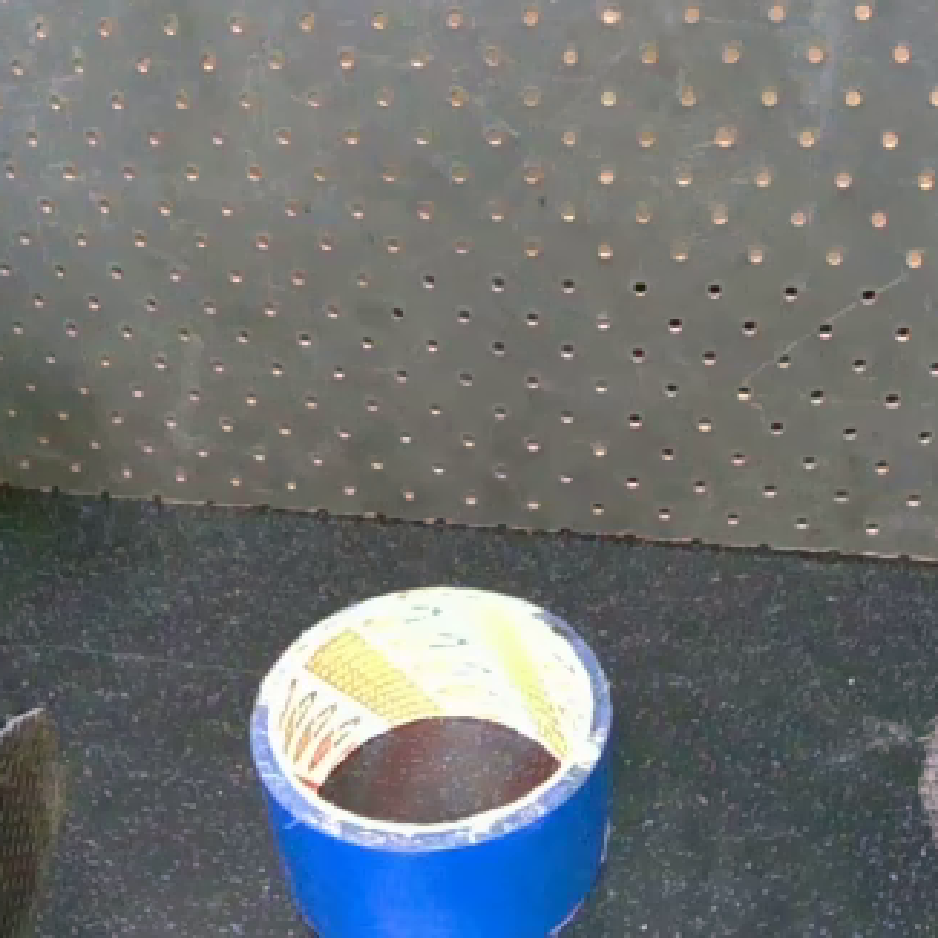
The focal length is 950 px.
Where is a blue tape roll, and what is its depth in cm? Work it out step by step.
Location: (487, 876)
Edge pixels: (257, 763), (608, 763)
Size in pixels = 608 - 257 = 351 px
Actual size ≈ 8.7 cm
Distance from the camera = focal length × actual size / size in pixels = 950 × 8.7 / 351 = 23.5 cm
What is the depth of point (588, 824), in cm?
23.7
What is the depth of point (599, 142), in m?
0.320
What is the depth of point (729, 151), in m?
0.312
